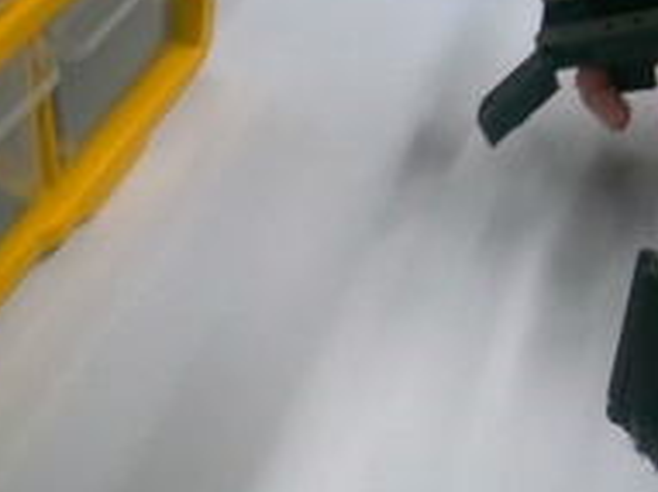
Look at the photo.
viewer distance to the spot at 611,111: 35 centimeters
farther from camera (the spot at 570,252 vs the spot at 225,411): The spot at 570,252
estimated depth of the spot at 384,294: 33 centimeters
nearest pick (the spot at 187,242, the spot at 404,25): The spot at 187,242
